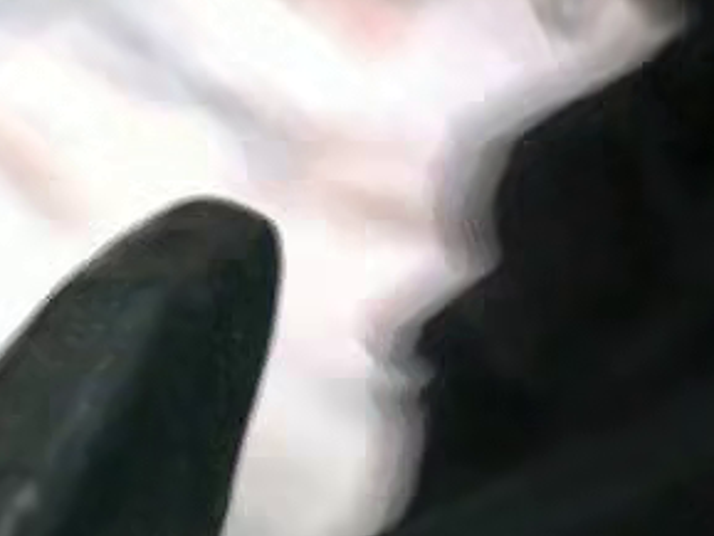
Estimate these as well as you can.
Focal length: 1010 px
Q1. Please determine whether the spot at (250, 161) is closer to the camera than the spot at (151, 263). True or false?
A1. False.

Q2. In this picture, how far from the camera is the spot at (40, 347)? Roughly is fine. Tell me briefly.
A2. Maybe 71 millimetres.

Q3. Are the camera and the spot at (100, 265) more than 100 millimetres apart? True or false?
A3. False.

Q4. Say which is nearer to the lens: the spot at (60, 369) or the spot at (245, 139). Answer in a sentence.
A4. That would be the spot at (60, 369).

